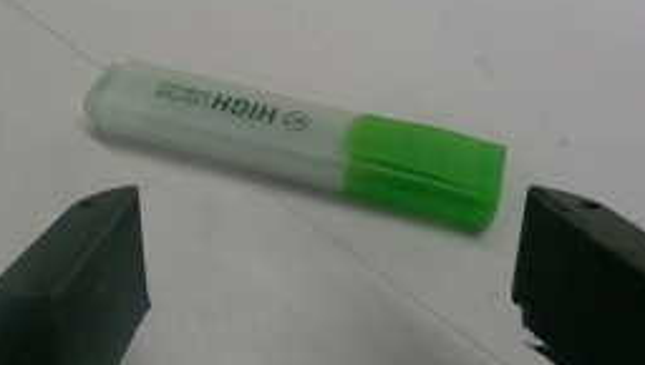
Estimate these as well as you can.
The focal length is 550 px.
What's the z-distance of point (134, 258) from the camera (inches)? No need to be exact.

4in.

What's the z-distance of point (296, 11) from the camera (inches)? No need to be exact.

8in.

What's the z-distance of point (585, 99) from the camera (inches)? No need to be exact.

7in.

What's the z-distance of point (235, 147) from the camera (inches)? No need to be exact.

6in.

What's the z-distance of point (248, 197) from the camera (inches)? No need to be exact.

6in.

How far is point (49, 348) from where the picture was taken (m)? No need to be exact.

0.06m.

